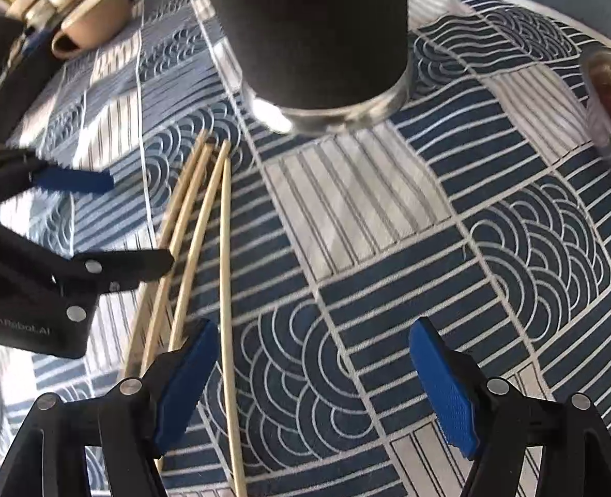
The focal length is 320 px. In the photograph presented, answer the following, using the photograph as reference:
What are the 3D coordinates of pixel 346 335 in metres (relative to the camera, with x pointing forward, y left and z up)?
(0.129, -0.017, -0.037)

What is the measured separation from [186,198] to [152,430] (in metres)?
0.131

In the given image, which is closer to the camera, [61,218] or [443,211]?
[443,211]

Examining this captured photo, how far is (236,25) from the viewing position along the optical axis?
0.117 metres

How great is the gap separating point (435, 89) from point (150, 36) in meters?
0.306

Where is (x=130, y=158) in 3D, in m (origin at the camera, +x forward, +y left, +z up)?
(0.196, 0.126, 0.063)

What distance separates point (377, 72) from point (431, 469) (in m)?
0.187

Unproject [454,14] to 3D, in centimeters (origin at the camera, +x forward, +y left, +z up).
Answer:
(18.7, -12.2, 19.1)

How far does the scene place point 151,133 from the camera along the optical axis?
199 mm

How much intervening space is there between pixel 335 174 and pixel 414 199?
41mm

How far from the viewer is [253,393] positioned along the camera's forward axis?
0.422ft

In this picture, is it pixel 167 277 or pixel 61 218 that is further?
pixel 61 218

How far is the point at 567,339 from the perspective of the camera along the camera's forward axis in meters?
0.105

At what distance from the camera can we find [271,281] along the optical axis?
144 millimetres

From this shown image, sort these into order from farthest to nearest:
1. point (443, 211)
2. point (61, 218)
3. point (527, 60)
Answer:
point (61, 218) > point (527, 60) > point (443, 211)

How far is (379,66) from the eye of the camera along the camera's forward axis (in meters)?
0.138

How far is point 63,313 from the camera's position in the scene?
0.081 m

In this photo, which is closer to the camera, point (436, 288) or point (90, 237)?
point (436, 288)

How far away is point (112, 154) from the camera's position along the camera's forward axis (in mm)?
204

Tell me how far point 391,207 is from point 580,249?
10.4 cm

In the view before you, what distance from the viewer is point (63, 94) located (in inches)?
10.97

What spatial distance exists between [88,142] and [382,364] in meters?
0.278

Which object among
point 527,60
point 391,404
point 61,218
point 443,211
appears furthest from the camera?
point 61,218
